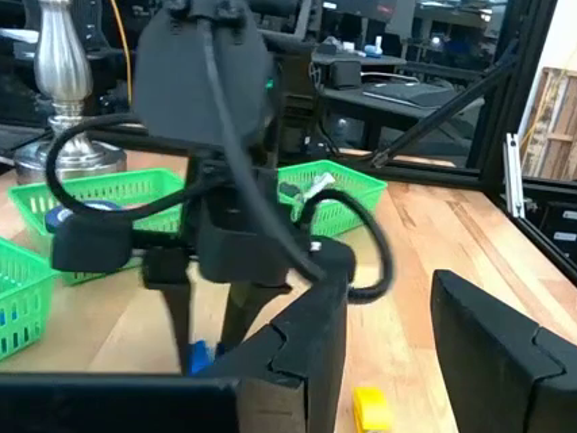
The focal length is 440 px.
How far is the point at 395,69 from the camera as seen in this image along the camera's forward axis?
155.8 cm

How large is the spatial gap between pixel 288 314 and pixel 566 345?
4.6cm

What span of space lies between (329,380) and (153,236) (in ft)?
0.704

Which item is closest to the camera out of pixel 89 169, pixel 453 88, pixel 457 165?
pixel 89 169

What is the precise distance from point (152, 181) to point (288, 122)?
0.278 m

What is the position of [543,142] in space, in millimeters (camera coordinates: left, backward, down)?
(-2029, -3232, -588)

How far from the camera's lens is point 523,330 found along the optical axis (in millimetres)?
67

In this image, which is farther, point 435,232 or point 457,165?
point 457,165

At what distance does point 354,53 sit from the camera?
1.468 metres

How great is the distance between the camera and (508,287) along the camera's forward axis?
469 mm

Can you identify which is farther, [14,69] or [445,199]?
[14,69]

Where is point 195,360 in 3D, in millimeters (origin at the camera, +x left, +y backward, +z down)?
(61, -304, 96)

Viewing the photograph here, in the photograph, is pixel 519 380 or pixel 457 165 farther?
pixel 457 165

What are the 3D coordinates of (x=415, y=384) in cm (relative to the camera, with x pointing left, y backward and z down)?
(-9.8, -32.7, 13.0)

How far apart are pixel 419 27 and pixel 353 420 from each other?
3.544 m

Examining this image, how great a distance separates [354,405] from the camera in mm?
298

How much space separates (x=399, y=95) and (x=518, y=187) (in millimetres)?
615

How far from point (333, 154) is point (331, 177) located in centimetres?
18.8

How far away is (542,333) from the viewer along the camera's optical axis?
6.7cm

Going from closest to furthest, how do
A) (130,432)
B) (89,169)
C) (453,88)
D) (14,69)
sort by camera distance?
1. (130,432)
2. (89,169)
3. (453,88)
4. (14,69)

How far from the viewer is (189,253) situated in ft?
0.932

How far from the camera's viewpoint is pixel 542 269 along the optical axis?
1.684 ft

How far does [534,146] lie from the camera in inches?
128.23
